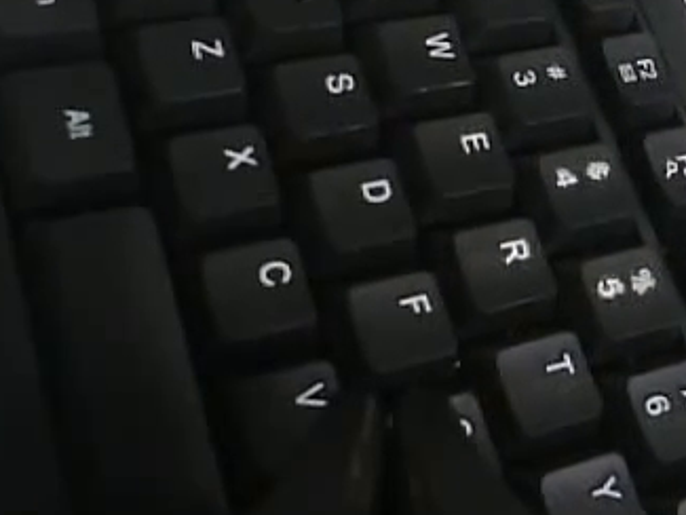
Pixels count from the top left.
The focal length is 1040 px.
Which is at a greater distance from the camera, the surface at column 233, row 480 or the surface at column 463, row 461? The surface at column 233, row 480
Estimate, in the real 3D scene, the distance from the surface at column 366, row 273 to the surface at column 277, row 256. [cm] About 1.4 centimetres
Depth estimate for the surface at column 277, row 256, please. [cm] About 15.2 centimetres
What distance is the surface at column 587, row 410 from the camera at (cm)? About 15.6 centimetres
